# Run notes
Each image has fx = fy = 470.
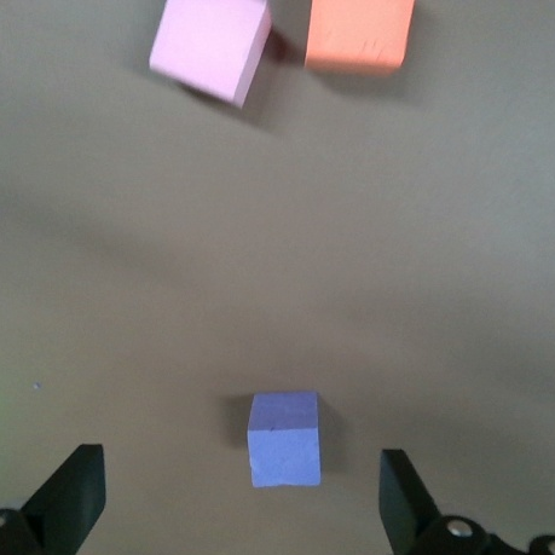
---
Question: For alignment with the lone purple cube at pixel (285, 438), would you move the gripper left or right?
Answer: right

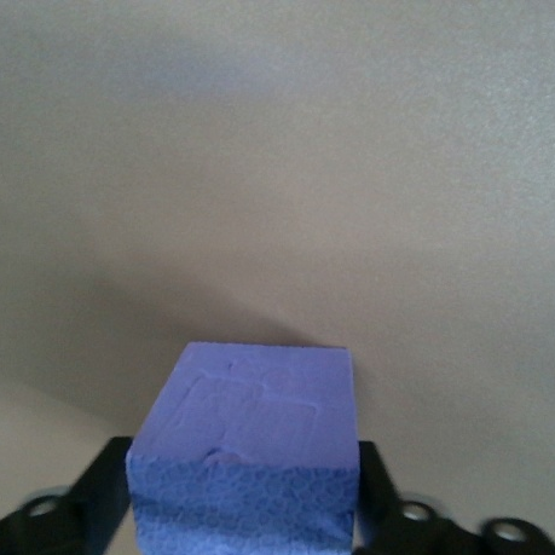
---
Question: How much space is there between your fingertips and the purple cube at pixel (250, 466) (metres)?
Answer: approximately 0.055 m

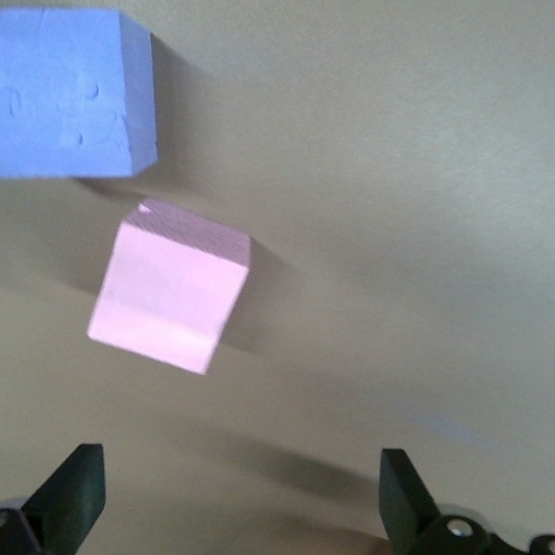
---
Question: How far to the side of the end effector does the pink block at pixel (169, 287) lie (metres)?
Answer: 0.037 m to the left

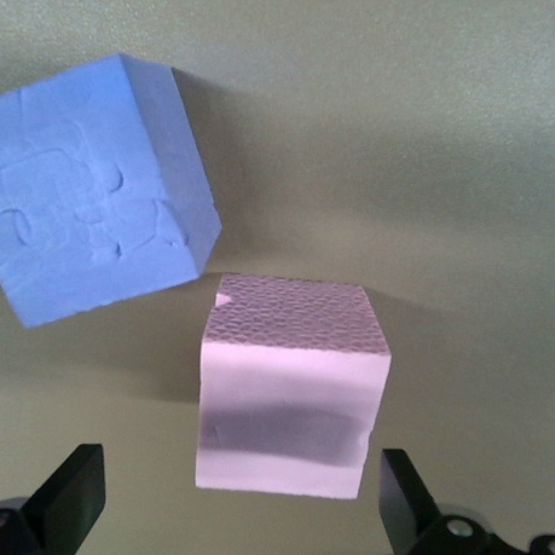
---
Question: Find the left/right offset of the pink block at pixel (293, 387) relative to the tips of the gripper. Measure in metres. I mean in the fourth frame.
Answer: 0.017 m to the right

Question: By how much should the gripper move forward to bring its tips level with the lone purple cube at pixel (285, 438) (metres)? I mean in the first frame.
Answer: approximately 0.219 m

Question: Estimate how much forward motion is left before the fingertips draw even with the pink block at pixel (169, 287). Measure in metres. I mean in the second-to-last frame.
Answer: approximately 0.058 m

